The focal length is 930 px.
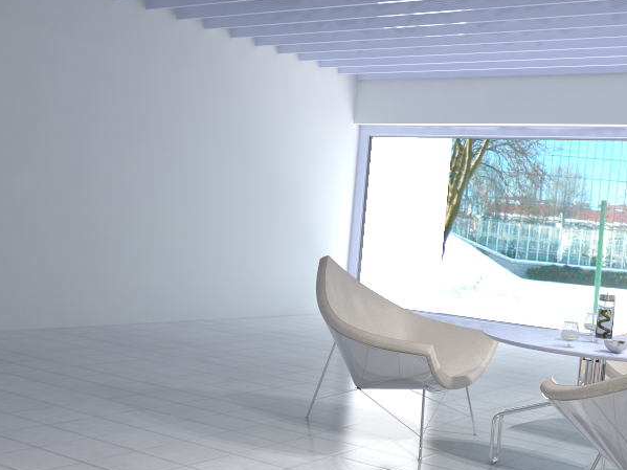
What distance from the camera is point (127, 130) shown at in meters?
7.11

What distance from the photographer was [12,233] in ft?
20.6

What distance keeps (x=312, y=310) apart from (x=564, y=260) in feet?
9.70

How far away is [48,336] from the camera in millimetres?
6168

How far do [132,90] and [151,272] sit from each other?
146 centimetres

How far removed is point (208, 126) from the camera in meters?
7.90

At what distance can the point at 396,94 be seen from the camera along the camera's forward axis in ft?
31.4

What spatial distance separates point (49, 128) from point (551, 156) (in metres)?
6.02

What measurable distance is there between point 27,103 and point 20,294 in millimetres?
1324

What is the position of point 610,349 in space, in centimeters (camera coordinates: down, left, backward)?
(40, -103, -326)

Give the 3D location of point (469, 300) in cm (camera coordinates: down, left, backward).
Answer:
(77, -182, -1095)

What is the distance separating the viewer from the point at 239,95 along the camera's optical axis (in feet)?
27.0

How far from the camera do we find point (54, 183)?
656cm

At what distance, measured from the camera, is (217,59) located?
793 cm

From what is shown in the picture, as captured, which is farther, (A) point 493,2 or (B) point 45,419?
(A) point 493,2

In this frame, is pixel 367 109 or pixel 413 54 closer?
pixel 413 54

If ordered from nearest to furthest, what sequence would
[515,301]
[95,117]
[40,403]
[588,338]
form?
[588,338]
[40,403]
[95,117]
[515,301]

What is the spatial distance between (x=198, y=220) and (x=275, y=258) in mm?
1208

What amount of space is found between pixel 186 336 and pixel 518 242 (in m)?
5.09

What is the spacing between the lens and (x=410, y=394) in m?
5.18

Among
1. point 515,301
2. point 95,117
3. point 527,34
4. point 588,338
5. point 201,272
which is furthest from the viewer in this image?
point 515,301

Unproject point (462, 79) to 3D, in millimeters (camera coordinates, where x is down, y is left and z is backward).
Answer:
(-1519, -1446, -9169)

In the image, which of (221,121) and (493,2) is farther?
(221,121)
